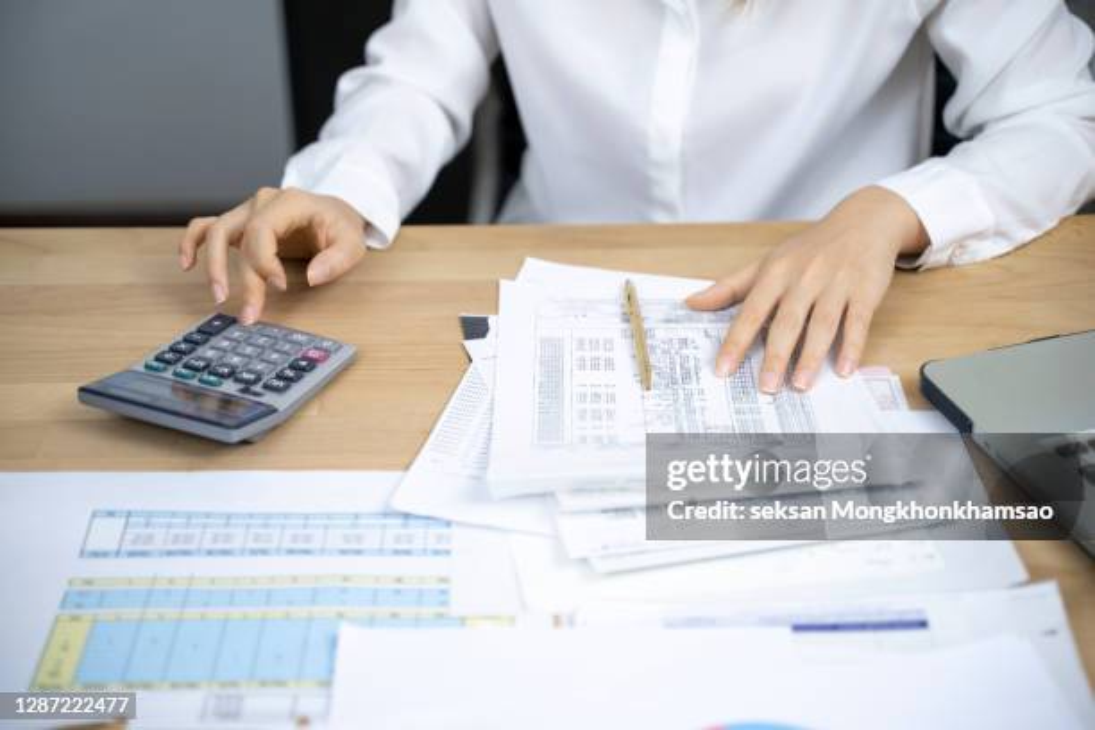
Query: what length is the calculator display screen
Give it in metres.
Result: 0.101
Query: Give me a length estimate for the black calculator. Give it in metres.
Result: 0.150
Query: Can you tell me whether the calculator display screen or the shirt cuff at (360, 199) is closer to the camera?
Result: calculator display screen
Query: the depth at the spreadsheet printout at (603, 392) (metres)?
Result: 0.834
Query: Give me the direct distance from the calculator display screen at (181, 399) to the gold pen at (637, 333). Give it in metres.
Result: 0.257
